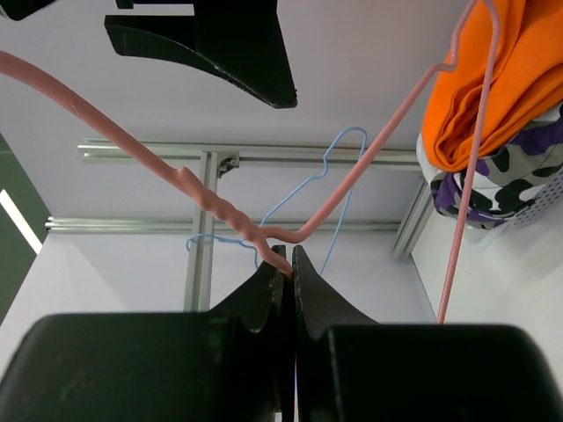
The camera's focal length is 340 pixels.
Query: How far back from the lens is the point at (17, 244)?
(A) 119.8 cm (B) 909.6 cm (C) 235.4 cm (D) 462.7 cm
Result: C
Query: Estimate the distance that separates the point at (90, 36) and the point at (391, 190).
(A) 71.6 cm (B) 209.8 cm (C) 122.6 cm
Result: A
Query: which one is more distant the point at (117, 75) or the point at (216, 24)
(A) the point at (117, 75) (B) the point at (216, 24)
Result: A
